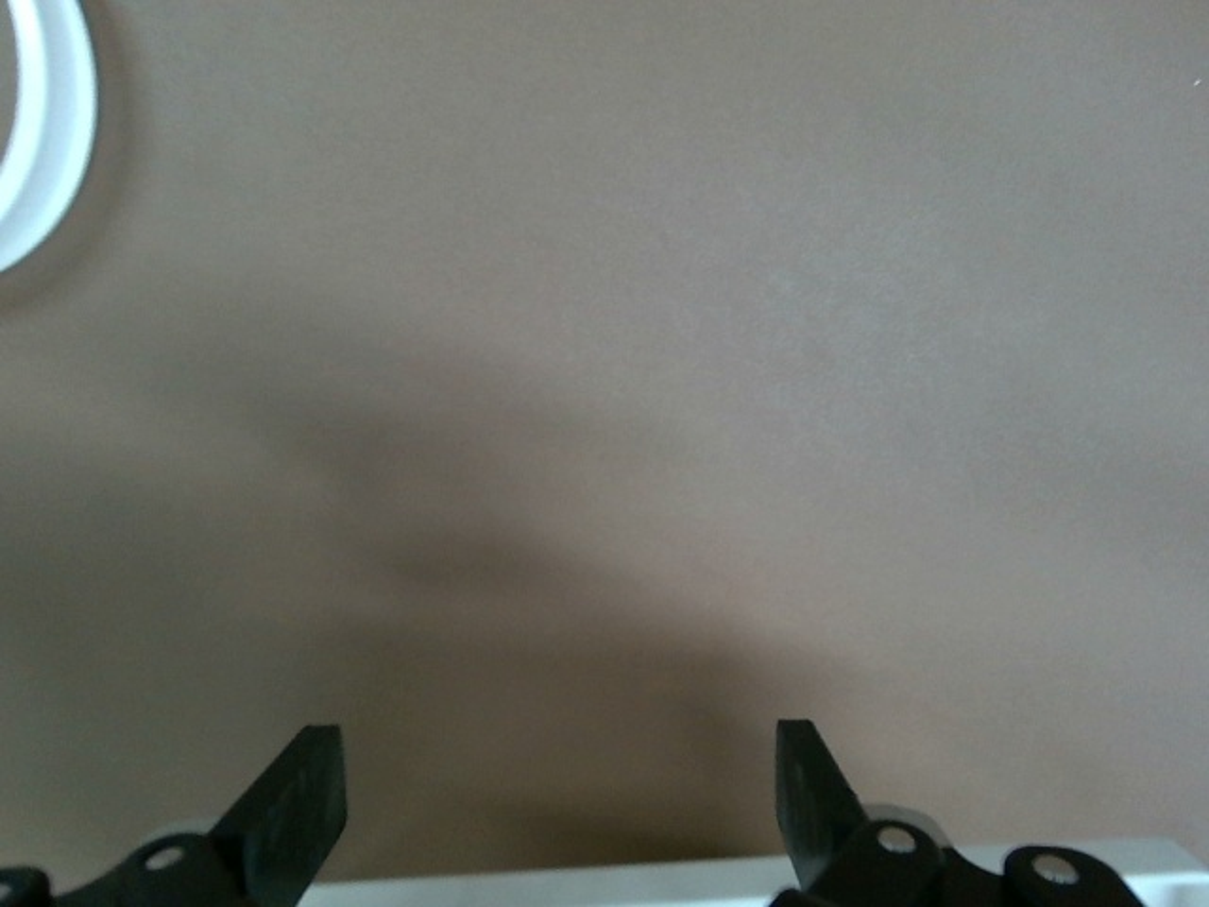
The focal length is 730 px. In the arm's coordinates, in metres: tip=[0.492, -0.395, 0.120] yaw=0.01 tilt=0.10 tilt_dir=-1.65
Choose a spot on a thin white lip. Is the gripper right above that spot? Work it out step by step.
Thin white lip: at (48, 152)
Going straight down, the gripper lands at: (586, 560)
Error right in the picture ~ -0.182 m
Error up in the picture ~ 0.153 m
Picture right, in the arm's axes = (cos(yaw), sin(yaw)) = (cos(0.01), sin(0.01)) = (1.000, 0.010)
Picture up, in the arm's axes = (-sin(yaw), cos(yaw)) = (-0.010, 1.000)
Move = error right * picture right + error up * picture up = -0.182 * (1.000, 0.010) + 0.153 * (-0.010, 1.000) = (-0.184, 0.151) m
New position = tip + move = (0.492, -0.395) + (-0.184, 0.151) = (0.308, -0.244) m
Distance to move = sqrt((-0.184)**2 + 0.151**2) = 0.238 m
Lined up (within 0.02 m)? 0.238 >= 0.02, so no
